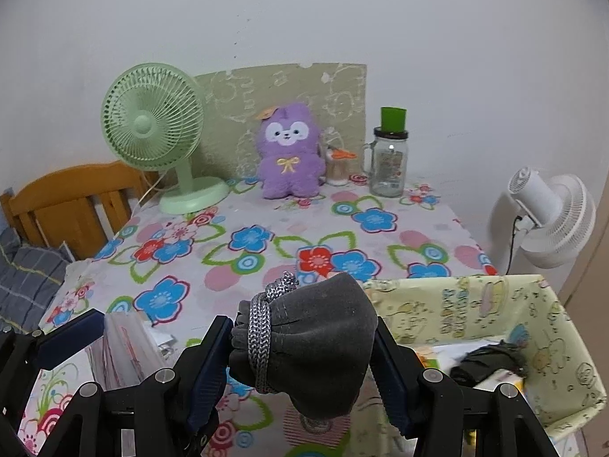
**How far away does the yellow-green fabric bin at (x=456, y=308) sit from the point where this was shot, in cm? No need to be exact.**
Approx. 21 cm

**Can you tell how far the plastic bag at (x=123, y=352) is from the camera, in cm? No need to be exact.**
Approx. 13 cm

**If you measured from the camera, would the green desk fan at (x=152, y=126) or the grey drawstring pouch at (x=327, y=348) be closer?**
The grey drawstring pouch

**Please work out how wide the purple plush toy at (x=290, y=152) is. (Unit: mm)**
Approx. 128 mm

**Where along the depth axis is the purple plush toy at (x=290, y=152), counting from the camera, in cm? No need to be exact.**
Approx. 53 cm

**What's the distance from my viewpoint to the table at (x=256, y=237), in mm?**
Approx. 452 mm

